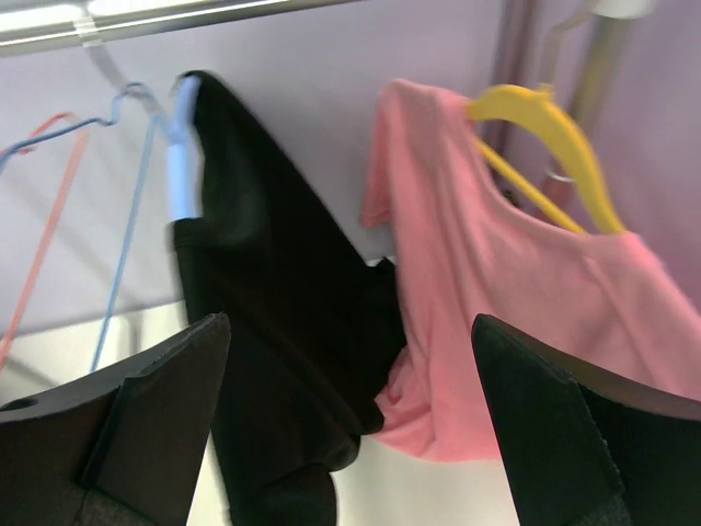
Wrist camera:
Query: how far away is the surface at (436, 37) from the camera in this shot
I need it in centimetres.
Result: That's 44.1cm.
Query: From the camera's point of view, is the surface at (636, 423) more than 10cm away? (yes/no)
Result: no
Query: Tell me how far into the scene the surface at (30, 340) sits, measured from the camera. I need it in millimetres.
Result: Somewhere near 726mm.
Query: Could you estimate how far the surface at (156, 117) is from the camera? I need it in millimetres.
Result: Somewhere near 456mm.
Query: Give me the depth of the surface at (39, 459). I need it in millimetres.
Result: Maybe 60mm.
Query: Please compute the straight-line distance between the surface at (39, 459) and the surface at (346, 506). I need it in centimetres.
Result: approx 54.8cm
